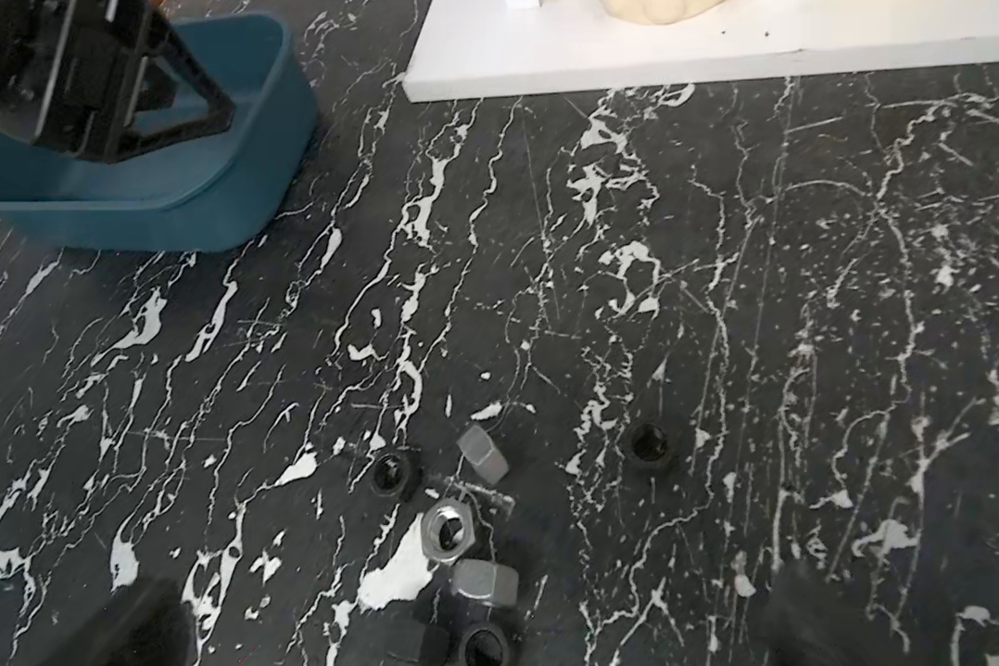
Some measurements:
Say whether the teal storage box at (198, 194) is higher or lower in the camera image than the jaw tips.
higher
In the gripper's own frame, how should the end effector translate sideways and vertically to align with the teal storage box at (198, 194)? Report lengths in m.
0.167 m left, 0.048 m down
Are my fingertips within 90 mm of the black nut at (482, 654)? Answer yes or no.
no
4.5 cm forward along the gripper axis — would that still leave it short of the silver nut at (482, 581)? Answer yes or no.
yes
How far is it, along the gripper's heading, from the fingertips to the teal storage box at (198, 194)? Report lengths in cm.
27.7 cm
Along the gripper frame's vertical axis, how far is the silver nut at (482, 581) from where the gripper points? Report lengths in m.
0.124 m down
